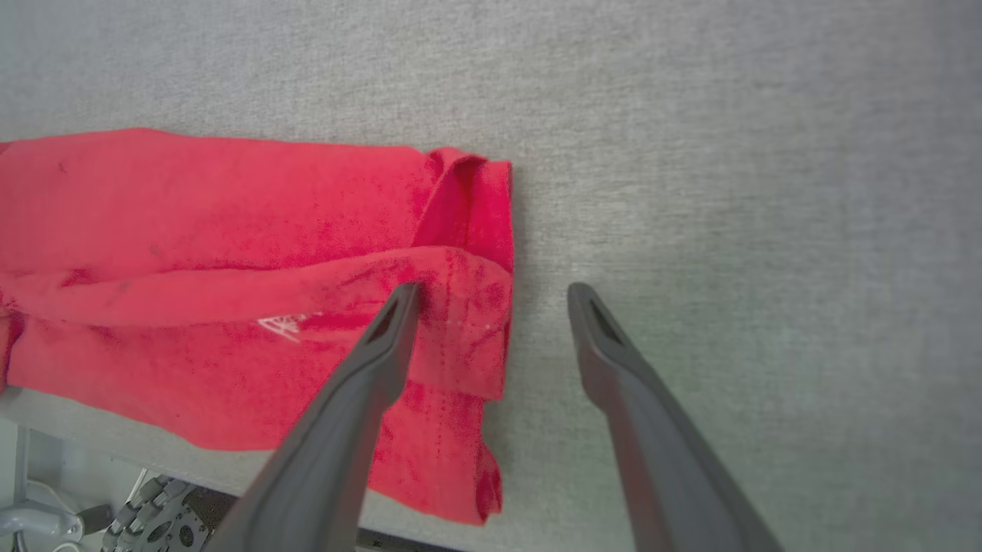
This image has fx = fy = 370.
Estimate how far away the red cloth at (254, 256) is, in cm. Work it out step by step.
True size ≈ 13.3 cm
Edge pixels: (243, 449), (261, 141)
Apparent size = √((261 - 243)² + (449 - 141)²) = 309 px
Distance = focal length · true size / apparent size = 370 · 13.3 / 309 = 15.9 cm
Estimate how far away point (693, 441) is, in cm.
6.2
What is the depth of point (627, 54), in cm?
12.0
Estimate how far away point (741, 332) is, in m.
0.110
